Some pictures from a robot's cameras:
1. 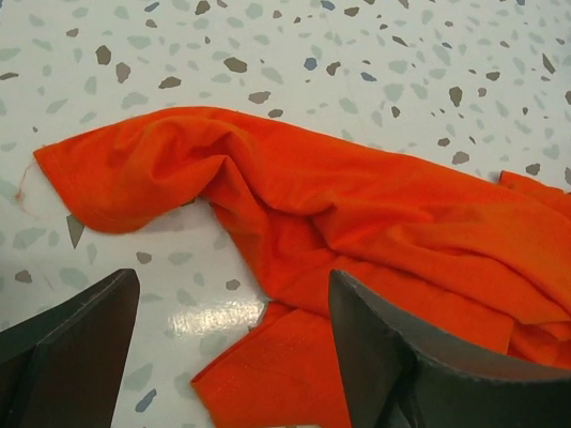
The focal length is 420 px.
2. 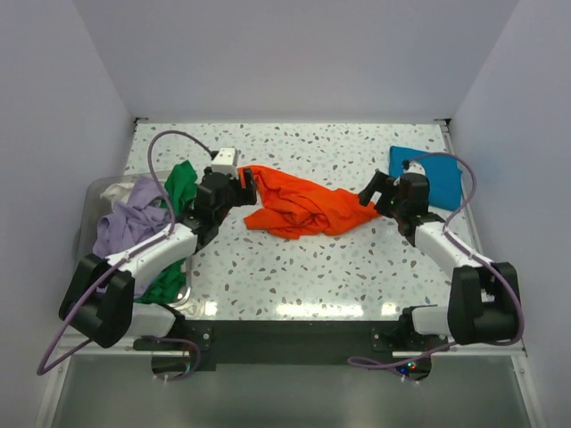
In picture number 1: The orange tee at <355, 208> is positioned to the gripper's right.
